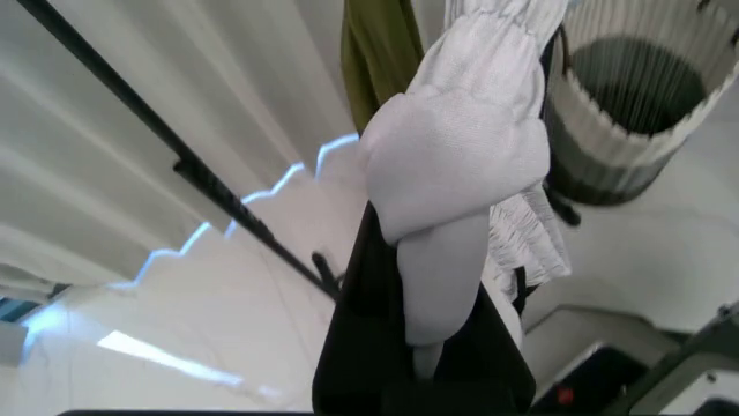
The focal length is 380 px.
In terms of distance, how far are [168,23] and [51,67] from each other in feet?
0.974

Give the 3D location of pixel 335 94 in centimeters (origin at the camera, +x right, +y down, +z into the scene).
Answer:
(-11.3, -42.2, 135.4)

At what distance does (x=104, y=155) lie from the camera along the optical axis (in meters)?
1.117

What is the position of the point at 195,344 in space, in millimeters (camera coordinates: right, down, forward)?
(-580, 455, 1262)

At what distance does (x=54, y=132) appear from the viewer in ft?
3.323

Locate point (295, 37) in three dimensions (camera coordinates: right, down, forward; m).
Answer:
(-0.221, -0.534, 1.147)

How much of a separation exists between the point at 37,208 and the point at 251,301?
0.703m

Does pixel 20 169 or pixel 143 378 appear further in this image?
pixel 143 378

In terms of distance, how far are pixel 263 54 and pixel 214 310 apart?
87.3cm

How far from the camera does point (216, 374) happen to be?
1187 millimetres

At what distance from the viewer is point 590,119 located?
0.805 m

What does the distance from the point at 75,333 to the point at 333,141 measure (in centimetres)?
123.6

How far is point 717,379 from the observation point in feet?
1.114

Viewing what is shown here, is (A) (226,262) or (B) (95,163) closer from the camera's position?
(B) (95,163)

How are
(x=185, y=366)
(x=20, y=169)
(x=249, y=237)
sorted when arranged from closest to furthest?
(x=20, y=169) < (x=185, y=366) < (x=249, y=237)

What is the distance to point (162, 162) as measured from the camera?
1219 millimetres

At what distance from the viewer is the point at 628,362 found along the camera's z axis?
70.7 centimetres

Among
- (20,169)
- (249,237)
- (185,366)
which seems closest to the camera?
(20,169)

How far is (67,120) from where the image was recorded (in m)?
1.007

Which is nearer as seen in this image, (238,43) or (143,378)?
(238,43)

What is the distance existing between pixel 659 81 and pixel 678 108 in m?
0.098

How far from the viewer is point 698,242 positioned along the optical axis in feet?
3.379

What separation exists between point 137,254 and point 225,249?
0.350 metres
